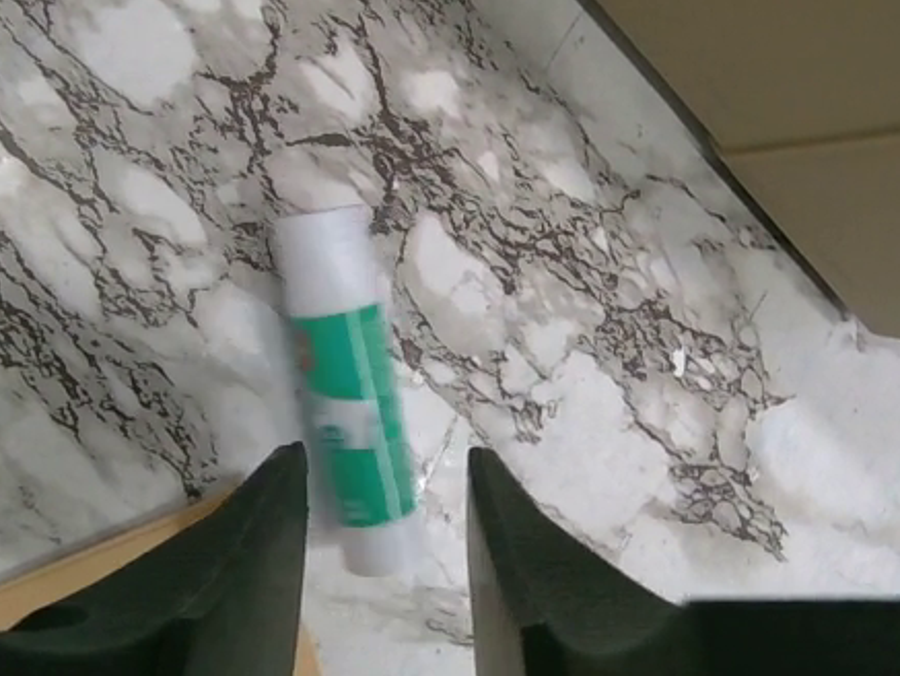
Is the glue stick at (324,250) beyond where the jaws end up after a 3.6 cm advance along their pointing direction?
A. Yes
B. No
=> A
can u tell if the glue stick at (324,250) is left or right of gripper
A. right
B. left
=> B
